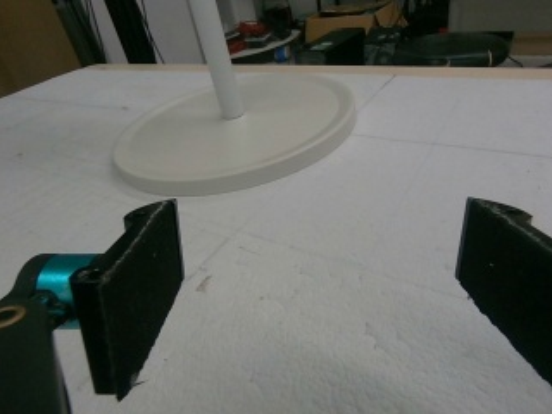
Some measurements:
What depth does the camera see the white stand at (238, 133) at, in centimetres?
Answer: 28.9 cm
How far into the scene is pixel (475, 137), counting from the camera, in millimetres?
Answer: 247 mm
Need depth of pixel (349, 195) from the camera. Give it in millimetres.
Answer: 219 mm
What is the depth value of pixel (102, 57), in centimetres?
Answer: 157.7 cm
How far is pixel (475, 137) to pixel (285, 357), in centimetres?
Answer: 19.7 cm
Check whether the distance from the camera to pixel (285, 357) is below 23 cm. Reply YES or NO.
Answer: YES
